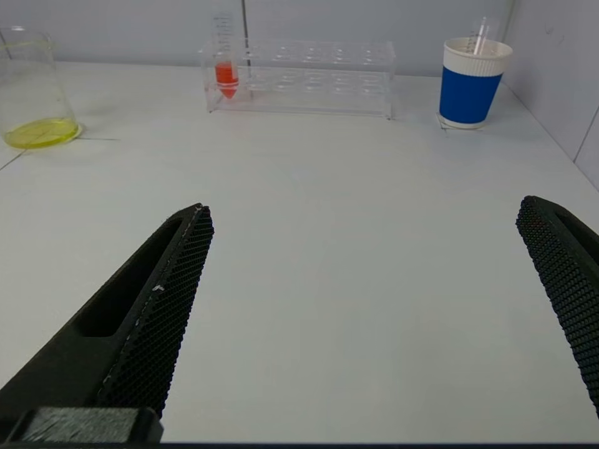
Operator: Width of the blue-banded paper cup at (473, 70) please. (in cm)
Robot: 6 cm.
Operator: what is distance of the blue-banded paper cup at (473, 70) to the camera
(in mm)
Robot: 452 mm.
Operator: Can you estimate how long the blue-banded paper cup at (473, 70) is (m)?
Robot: 0.09 m.
